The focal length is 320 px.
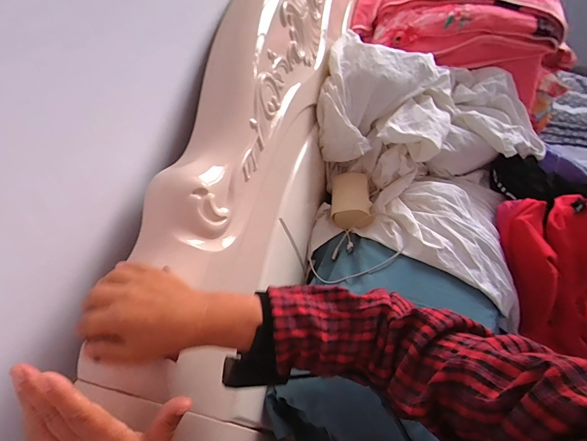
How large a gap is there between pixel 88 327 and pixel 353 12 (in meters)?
1.130

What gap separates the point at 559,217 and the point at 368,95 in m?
0.484

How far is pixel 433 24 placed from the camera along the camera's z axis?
0.936 meters

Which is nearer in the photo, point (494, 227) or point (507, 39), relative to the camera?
point (494, 227)

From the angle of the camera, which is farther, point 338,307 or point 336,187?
point 336,187

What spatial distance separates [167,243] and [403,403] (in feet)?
1.008

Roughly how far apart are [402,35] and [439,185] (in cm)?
50.9

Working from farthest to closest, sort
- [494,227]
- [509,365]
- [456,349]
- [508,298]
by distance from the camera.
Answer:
[494,227]
[508,298]
[456,349]
[509,365]

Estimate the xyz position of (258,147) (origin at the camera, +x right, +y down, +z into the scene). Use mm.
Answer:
(-57, -120, 538)

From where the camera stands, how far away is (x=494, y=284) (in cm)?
59.2

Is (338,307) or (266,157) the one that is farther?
(266,157)

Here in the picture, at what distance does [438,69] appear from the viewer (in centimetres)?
80.0

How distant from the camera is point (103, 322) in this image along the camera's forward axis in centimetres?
30.0

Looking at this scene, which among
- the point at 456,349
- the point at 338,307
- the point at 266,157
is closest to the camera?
the point at 456,349

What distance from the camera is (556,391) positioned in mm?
194

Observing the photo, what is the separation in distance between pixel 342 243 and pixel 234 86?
38.4 cm

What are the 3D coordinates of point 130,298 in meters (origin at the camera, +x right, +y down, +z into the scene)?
(-0.158, 0.076, 0.307)

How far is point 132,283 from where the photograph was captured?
32.5 centimetres

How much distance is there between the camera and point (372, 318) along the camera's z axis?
1.086ft

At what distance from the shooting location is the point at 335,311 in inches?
13.32

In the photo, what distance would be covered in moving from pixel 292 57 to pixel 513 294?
2.085 ft

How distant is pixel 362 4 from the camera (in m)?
1.051

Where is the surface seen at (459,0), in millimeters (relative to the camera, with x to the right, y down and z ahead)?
(483, -642, 986)
